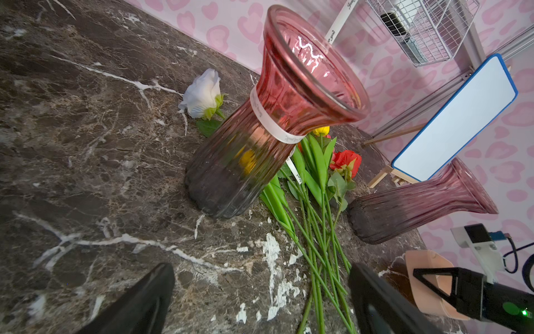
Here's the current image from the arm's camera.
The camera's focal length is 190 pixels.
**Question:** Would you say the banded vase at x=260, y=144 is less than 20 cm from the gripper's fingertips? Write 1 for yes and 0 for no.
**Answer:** 1

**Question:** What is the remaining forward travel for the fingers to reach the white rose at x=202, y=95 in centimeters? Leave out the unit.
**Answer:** 23.1

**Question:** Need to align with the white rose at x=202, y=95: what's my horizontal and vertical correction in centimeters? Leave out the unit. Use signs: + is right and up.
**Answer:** (-8.7, 5.0)

